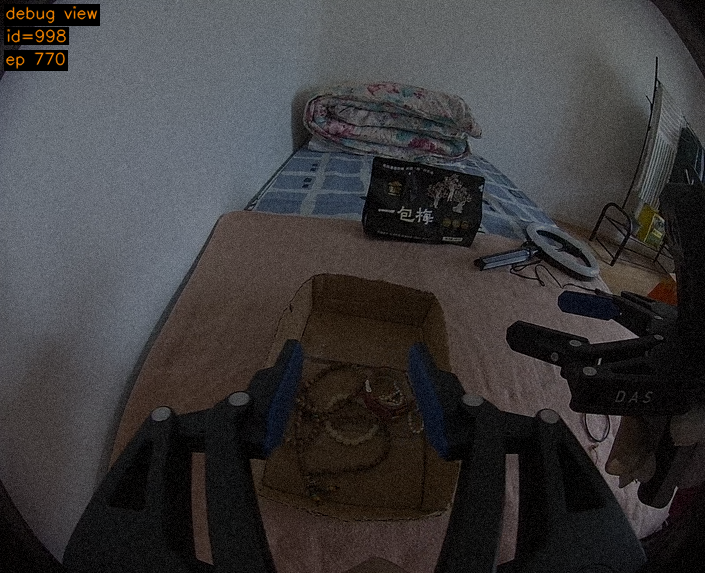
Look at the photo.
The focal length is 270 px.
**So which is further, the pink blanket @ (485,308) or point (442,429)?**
the pink blanket @ (485,308)

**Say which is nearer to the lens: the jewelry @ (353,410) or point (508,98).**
the jewelry @ (353,410)

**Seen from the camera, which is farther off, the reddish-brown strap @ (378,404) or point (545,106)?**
point (545,106)

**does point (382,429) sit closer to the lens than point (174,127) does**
yes

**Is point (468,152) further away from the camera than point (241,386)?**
yes

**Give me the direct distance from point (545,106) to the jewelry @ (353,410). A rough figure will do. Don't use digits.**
one hundred ninety-five centimetres

